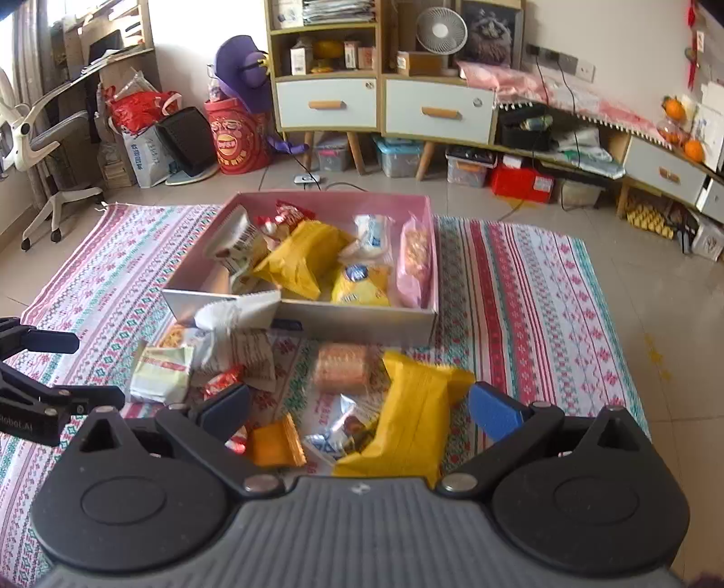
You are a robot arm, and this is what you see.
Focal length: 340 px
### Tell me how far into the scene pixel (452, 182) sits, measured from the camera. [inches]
47.1

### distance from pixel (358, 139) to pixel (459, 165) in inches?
15.3

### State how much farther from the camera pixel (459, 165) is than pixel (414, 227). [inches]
31.4

